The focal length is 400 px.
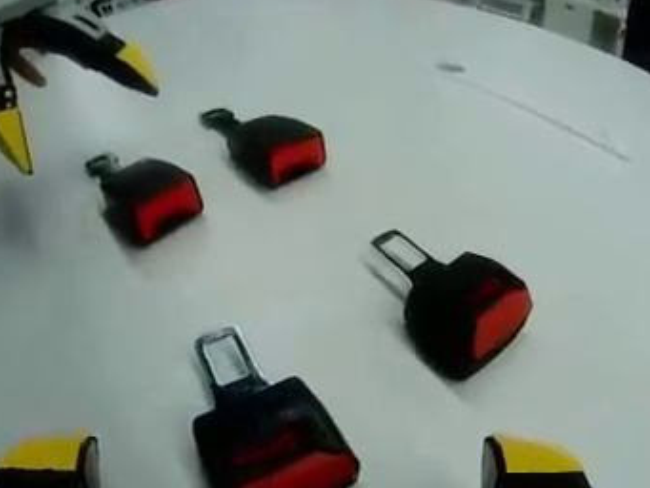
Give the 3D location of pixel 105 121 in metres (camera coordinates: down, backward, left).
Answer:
(-0.154, -0.419, 0.258)

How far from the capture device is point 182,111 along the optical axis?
418 millimetres

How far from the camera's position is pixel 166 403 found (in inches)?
6.40

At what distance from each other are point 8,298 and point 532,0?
3.351m

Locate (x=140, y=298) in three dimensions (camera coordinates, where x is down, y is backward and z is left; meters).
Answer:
(0.030, -0.210, 0.104)

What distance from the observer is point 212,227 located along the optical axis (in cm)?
25.7

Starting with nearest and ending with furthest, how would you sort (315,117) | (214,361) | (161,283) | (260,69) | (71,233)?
(214,361) < (161,283) < (71,233) < (315,117) < (260,69)

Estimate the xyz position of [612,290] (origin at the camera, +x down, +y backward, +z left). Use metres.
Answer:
(0.026, -0.216, -0.192)

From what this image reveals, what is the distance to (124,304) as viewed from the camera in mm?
206

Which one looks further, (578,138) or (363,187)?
(578,138)

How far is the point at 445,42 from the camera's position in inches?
25.09

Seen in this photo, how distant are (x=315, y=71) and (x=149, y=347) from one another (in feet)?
1.414

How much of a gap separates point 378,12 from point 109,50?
0.732 meters

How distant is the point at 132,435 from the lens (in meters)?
0.148

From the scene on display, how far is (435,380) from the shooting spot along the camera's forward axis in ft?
0.572

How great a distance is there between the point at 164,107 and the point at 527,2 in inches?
121.14

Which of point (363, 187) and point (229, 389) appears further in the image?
point (363, 187)

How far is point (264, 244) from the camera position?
24.5cm

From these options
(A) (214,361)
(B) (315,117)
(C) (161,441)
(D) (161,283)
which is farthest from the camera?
(B) (315,117)

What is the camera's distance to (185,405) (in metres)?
0.162

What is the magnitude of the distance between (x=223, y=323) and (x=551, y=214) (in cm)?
24.7

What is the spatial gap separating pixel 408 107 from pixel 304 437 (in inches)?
14.62
